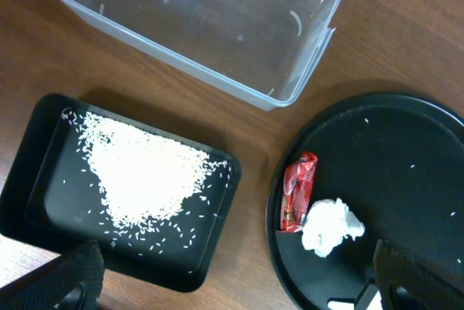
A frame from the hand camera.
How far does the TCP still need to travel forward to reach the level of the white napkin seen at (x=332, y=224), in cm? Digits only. 22.3
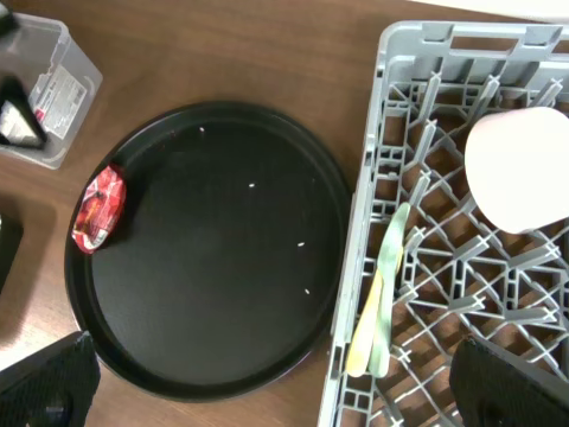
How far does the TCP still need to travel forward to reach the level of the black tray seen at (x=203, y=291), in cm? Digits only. 30.4
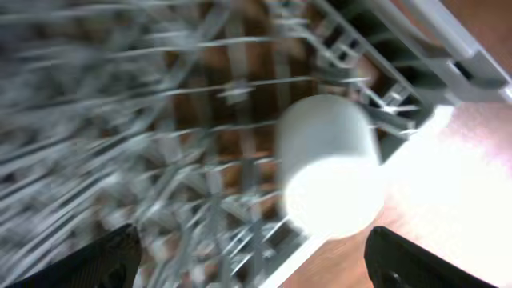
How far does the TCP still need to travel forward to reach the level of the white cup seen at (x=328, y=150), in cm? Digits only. 5.4
